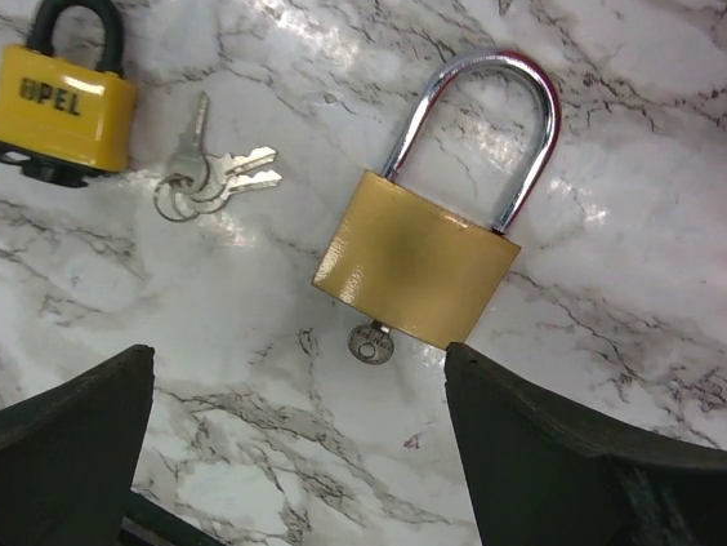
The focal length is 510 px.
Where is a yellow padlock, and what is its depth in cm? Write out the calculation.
Position in the image: (407, 261)
Edge pixels: (366, 362), (520, 54)
Size in the image = sqrt((520 - 366)**2 + (362 - 54)**2) = 344 px
Real size ~ 13.1 cm
Distance from the camera = focal length * real size / size in the image = 510 * 13.1 / 344 = 19.4 cm
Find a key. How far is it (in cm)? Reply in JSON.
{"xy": [187, 171], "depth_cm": 20.6}
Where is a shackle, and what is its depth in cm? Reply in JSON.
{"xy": [493, 60], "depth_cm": 18.1}
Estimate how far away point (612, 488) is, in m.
0.063
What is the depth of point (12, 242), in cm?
22.7
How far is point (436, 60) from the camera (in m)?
0.188
